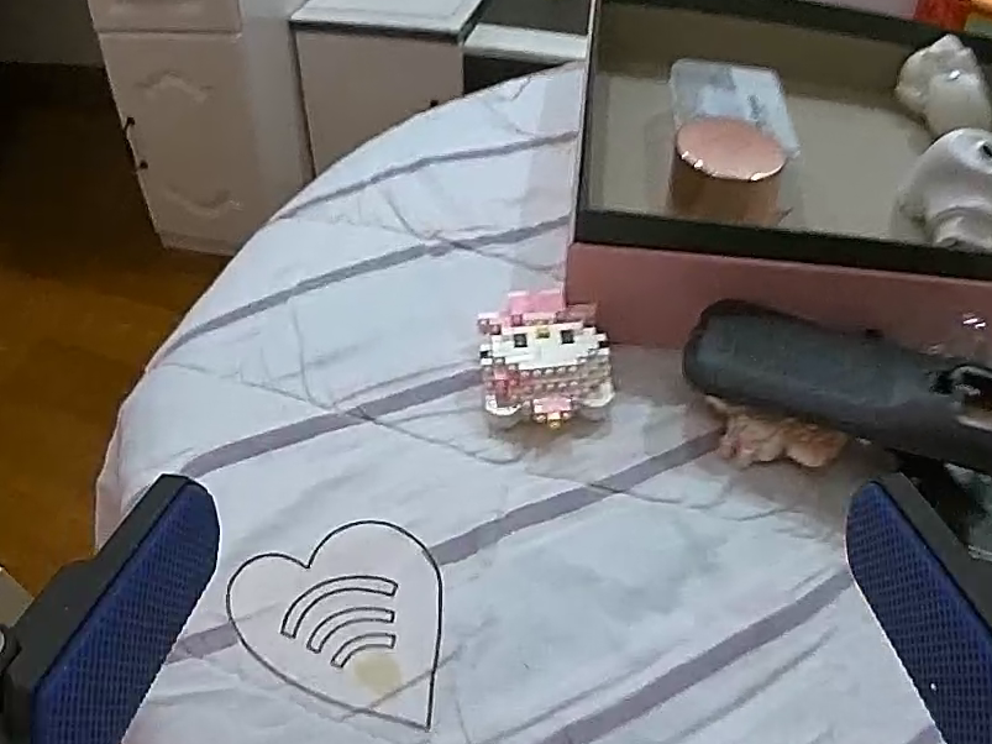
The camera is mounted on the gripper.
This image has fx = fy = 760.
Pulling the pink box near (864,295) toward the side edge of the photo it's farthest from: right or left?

Left

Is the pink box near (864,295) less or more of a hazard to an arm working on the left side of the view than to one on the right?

Less

